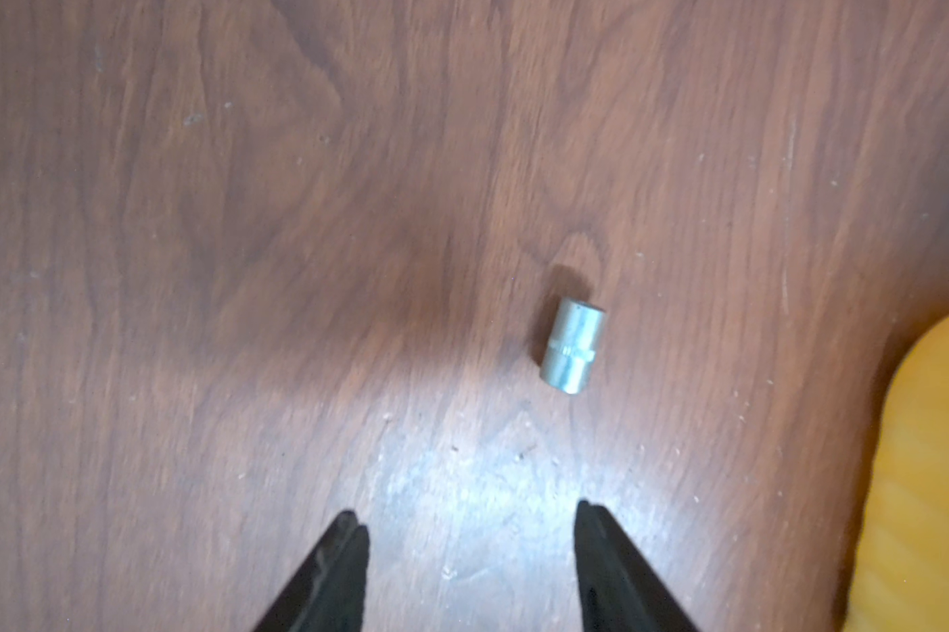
forward gripper travel left to the short socket located at (x=571, y=347) - 4.4 cm
the short socket located at (x=571, y=347) lateral offset from the fingertips - 2.7 cm right
